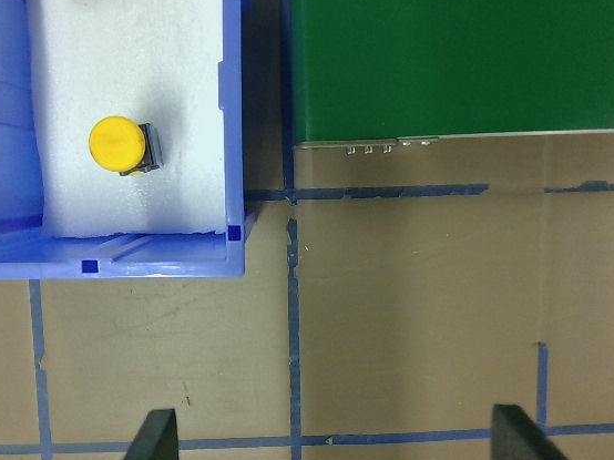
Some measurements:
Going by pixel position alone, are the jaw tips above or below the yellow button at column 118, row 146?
below
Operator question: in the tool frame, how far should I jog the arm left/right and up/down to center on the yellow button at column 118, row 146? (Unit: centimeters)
13.5 centimeters left / 9.6 centimeters up
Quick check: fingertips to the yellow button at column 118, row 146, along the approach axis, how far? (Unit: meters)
0.213 meters
